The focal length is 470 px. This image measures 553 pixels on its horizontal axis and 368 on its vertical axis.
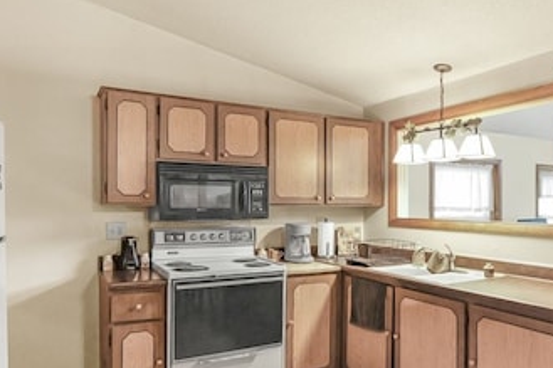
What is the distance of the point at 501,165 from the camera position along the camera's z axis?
437 cm

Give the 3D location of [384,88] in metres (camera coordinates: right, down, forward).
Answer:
(0.87, -0.76, 3.65)

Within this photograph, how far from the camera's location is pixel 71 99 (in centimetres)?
336

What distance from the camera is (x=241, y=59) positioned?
12.4 feet

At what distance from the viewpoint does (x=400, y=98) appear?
3773 mm

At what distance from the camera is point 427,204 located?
4088 millimetres

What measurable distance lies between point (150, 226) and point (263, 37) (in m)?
1.55

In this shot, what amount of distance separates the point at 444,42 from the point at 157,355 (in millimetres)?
2538

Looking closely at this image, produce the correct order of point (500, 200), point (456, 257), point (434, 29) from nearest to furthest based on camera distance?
point (434, 29), point (456, 257), point (500, 200)

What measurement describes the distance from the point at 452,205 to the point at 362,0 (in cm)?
244

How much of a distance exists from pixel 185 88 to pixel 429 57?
1805 mm

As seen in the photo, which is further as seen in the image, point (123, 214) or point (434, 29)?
point (123, 214)

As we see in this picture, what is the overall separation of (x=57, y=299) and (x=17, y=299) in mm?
218

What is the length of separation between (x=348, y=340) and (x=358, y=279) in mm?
481

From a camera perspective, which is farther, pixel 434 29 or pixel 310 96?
pixel 310 96

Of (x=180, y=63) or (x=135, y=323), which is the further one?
(x=180, y=63)

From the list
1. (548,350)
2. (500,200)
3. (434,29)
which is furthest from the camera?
(500,200)

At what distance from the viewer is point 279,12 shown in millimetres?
2820

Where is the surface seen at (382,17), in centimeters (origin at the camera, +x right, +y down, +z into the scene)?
(60, -93, 257)

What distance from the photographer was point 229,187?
3.43 m

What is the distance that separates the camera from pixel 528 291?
7.28 ft

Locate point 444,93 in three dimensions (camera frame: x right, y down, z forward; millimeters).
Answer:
(1250, -671, 3308)

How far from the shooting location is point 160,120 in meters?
3.24
